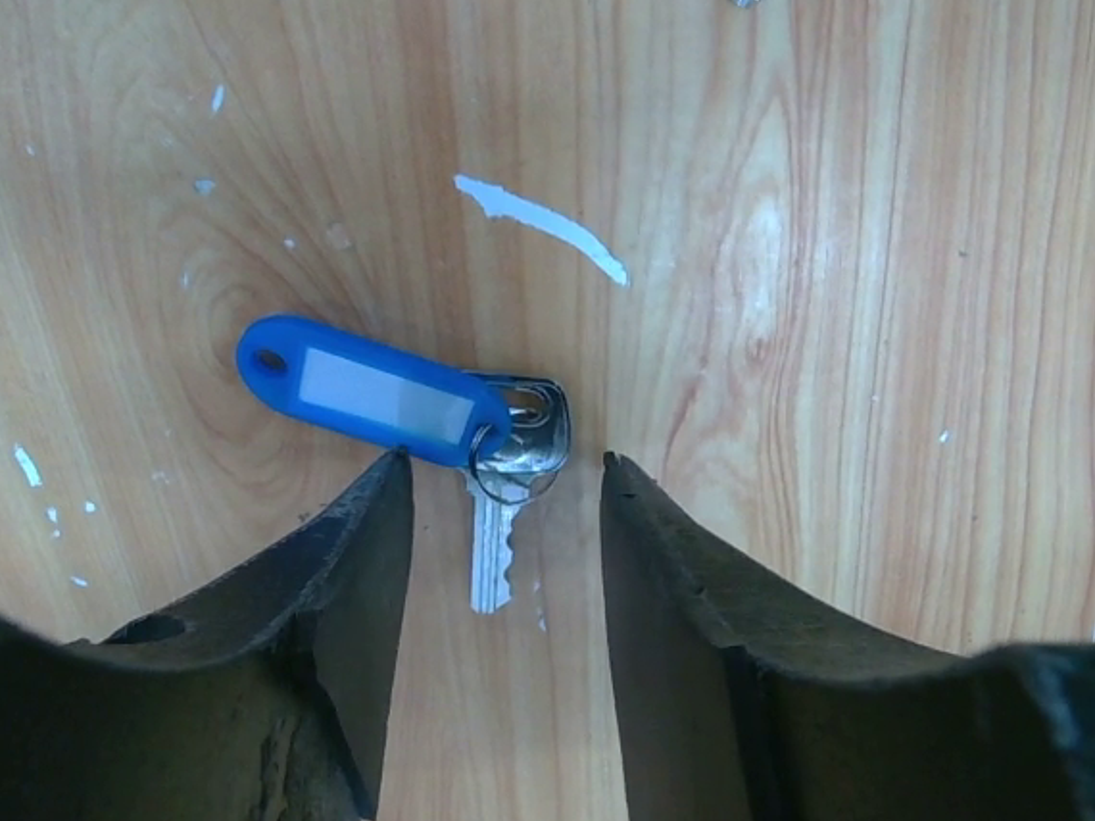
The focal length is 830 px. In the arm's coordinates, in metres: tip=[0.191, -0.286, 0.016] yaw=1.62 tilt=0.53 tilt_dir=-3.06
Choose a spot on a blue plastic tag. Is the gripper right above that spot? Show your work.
Blue plastic tag: at (367, 391)
Where the gripper would land: (506, 470)
Error right in the image ≈ -0.023 m
Error up in the image ≈ 0.016 m
Image right, in the arm's axes = (cos(yaw), sin(yaw)) = (cos(1.62), sin(1.62)) = (-0.049, 0.999)
Image up, in the arm's axes = (-sin(yaw), cos(yaw)) = (-0.999, -0.049)
Move = error right · image right + error up · image up = -0.023 · (-0.049, 0.999) + 0.016 · (-0.999, -0.049) = (-0.015, -0.024) m
New position = tip + move = (0.191, -0.286) + (-0.015, -0.024) = (0.176, -0.310) m
Length of the move = √((-0.015)² + (-0.024)²) = 0.028 m
Lined up (within 0.02 m)? 0.028 ≥ 0.02, so no
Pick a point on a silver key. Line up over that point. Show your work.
Silver key: at (496, 539)
Where the gripper would land: (506, 470)
Error right in the image ≈ -0.002 m
Error up in the image ≈ -0.019 m
Image right, in the arm's axes = (cos(yaw), sin(yaw)) = (cos(1.62), sin(1.62)) = (-0.049, 0.999)
Image up, in the arm's axes = (-sin(yaw), cos(yaw)) = (-0.999, -0.049)
Move = error right · image right + error up · image up = -0.002 · (-0.049, 0.999) + (-0.019) · (-0.999, -0.049) = (0.019, -0.001) m
New position = tip + move = (0.191, -0.286) + (0.019, -0.001) = (0.210, -0.287) m
Length of the move = √(0.019² + (-0.001)²) = 0.019 m
Lined up before moving (within 0.02 m)? 0.019 < 0.02, so yes
